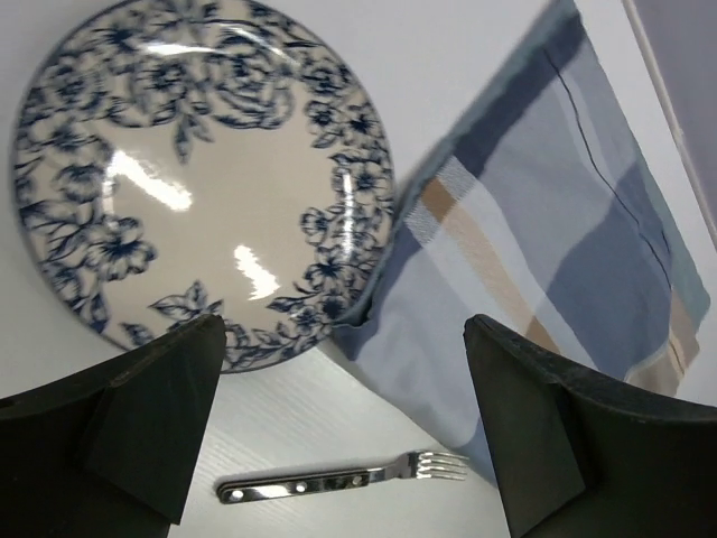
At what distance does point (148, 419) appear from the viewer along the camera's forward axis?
98 mm

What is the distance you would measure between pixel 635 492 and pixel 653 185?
59.6 centimetres

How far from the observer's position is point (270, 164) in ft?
0.92

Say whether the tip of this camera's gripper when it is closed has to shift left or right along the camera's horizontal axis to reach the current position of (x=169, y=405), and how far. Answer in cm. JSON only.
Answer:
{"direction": "left", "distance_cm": 4.2}

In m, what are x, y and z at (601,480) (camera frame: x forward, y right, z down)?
(0.067, 0.037, 0.032)

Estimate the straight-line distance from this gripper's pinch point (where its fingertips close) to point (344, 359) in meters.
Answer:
0.18

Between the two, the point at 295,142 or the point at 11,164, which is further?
the point at 295,142

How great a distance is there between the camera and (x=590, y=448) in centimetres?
7.0

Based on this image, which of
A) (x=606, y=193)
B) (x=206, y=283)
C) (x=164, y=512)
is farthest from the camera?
(x=606, y=193)

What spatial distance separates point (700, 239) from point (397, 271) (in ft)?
1.83

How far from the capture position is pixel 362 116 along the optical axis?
0.979 feet

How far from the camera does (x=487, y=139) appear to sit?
37.9 centimetres

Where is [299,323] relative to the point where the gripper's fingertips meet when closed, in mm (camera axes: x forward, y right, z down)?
(143, -35, 16)

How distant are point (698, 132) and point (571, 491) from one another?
689 millimetres

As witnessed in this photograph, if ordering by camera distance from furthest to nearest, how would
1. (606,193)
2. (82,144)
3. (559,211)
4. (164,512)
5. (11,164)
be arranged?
(606,193)
(559,211)
(82,144)
(11,164)
(164,512)

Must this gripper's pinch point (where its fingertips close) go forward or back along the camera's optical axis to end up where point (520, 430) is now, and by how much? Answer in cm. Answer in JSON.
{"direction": "back", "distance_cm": 4.8}

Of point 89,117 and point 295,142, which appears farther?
point 295,142

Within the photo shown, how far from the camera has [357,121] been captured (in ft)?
0.98

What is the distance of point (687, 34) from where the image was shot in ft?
1.65

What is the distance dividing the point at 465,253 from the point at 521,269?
75mm

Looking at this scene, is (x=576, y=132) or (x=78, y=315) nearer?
(x=78, y=315)

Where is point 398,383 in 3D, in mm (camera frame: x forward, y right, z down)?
(340, 28, 84)

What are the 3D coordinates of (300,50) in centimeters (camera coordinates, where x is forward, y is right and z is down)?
(27.2, -3.8, -14.0)

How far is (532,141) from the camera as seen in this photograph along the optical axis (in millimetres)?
410

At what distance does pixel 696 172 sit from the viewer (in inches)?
24.15

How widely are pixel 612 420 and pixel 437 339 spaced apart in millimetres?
302

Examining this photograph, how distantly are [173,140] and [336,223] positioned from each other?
0.380 ft
